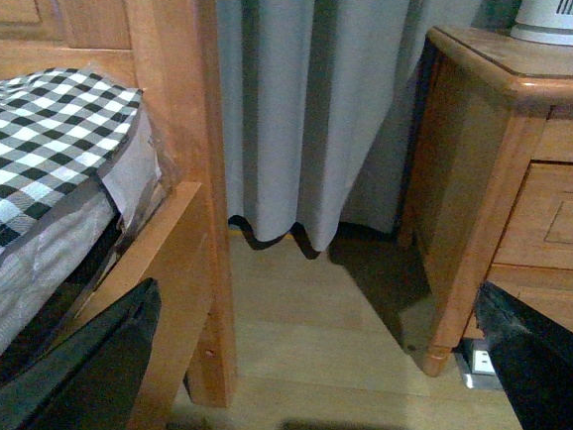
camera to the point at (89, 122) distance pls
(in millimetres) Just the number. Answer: 282
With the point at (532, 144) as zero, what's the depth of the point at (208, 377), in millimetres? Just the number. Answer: 129
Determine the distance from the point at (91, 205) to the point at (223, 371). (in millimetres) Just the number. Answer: 379
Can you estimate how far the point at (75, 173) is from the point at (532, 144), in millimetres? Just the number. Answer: 456
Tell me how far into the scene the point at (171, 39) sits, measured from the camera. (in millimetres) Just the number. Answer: 320
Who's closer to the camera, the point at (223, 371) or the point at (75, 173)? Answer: point at (75, 173)
